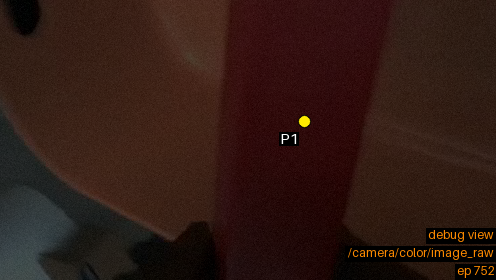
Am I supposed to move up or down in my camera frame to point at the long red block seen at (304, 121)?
Shift up, then it points at the long red block seen at (304, 121).
